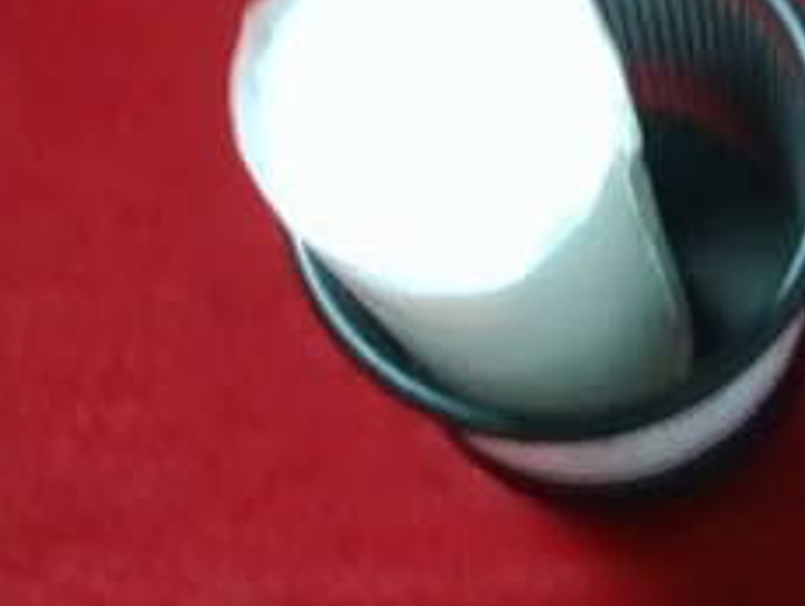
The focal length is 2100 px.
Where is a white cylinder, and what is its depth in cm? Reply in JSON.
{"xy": [432, 92], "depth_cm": 26.7}
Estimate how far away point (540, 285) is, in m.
0.276
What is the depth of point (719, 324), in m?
0.406
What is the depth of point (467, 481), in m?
0.417
